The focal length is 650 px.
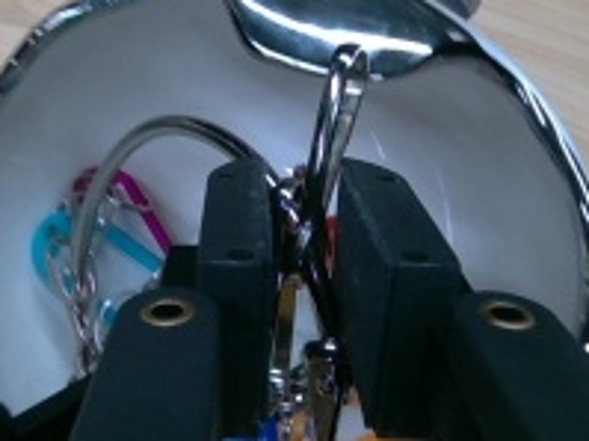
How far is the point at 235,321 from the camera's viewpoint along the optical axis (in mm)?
79

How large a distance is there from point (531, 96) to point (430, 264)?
0.129 ft

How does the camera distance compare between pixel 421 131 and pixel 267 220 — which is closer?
pixel 267 220

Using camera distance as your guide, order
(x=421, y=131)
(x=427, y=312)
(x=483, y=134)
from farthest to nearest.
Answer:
(x=421, y=131)
(x=483, y=134)
(x=427, y=312)

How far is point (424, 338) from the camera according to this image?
0.259 ft

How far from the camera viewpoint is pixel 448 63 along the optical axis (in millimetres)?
99

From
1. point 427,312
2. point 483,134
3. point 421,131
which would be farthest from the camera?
point 421,131

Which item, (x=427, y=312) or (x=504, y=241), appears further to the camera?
(x=504, y=241)

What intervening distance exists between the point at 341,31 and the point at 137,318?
53 mm

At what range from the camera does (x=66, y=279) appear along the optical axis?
16.6 cm

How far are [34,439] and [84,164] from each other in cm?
11.4

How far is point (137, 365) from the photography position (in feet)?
0.206

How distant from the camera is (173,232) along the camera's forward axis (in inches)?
6.90

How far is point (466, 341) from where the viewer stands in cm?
7.0

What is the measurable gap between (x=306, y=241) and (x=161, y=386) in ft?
0.155

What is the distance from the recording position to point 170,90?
0.160 meters

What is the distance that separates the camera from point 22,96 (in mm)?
137

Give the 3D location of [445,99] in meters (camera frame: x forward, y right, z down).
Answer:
(0.123, 0.028, -0.023)

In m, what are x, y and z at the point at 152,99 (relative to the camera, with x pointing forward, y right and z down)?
(0.161, -0.036, -0.031)

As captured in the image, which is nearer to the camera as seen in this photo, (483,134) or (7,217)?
(483,134)

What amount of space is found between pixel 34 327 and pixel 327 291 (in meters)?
0.089

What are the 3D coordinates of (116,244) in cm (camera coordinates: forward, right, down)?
(17.0, -4.8, 0.6)
